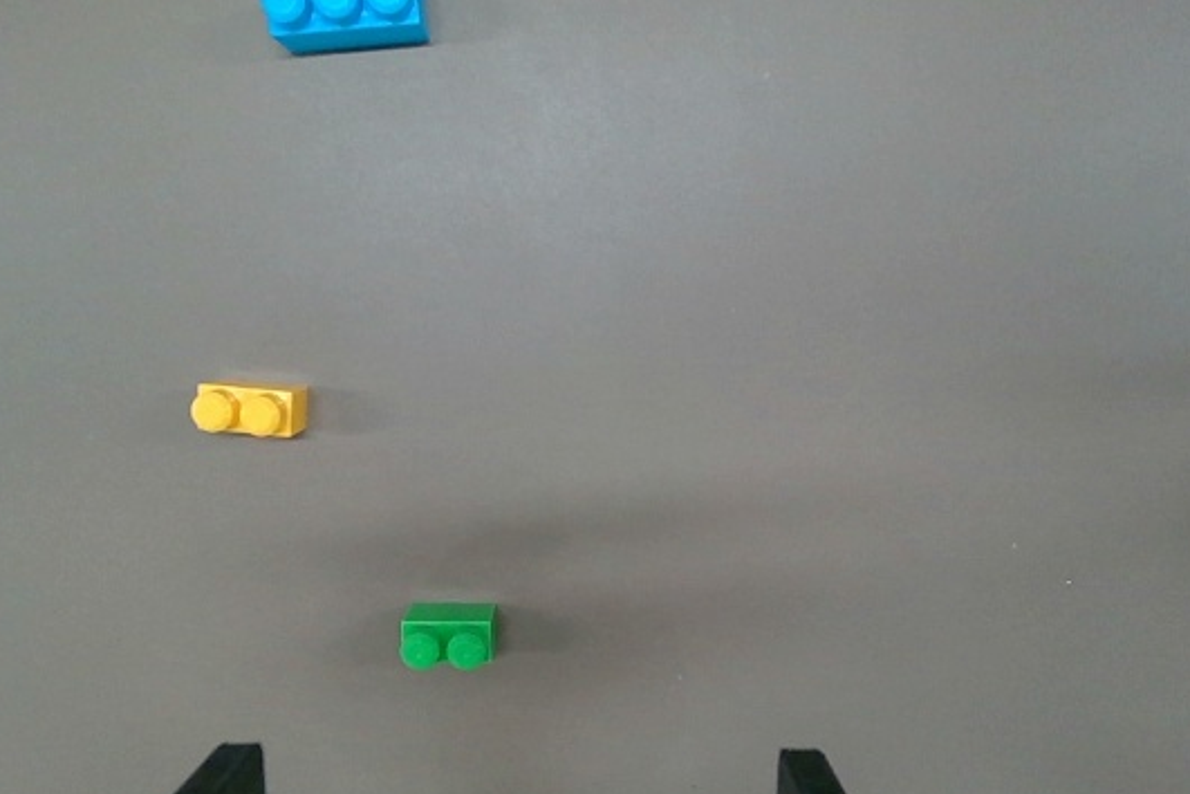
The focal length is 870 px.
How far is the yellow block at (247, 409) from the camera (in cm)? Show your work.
True size ≈ 7.2 cm
Endpoints: (191, 406), (305, 413)
Apparent size = √((305 − 191)² + (413 − 406)²) = 114 px
Distance from the camera = focal length × true size ÷ apparent size = 870 × 7.2 ÷ 114 = 54.9 cm
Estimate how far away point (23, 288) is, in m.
0.60
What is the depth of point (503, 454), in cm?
62.6
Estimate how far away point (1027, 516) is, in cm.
64.4
